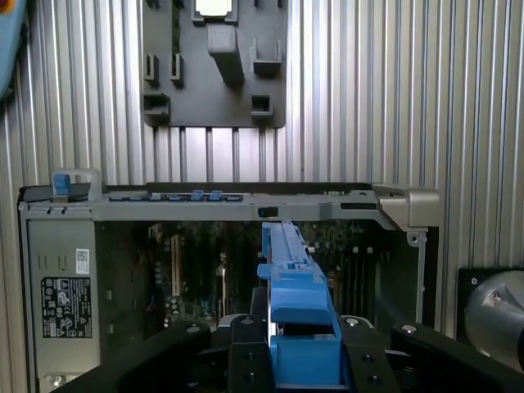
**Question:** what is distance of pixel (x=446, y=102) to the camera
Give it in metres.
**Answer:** 0.477 metres

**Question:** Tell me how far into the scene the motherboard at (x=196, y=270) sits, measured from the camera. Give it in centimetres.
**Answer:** 47.7 centimetres

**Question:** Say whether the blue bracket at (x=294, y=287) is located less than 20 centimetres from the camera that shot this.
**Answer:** yes

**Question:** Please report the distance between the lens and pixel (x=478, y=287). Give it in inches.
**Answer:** 19.5 inches

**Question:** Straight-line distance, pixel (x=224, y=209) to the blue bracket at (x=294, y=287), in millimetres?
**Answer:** 208 millimetres

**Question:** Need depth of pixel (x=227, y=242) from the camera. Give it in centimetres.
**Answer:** 47.4 centimetres

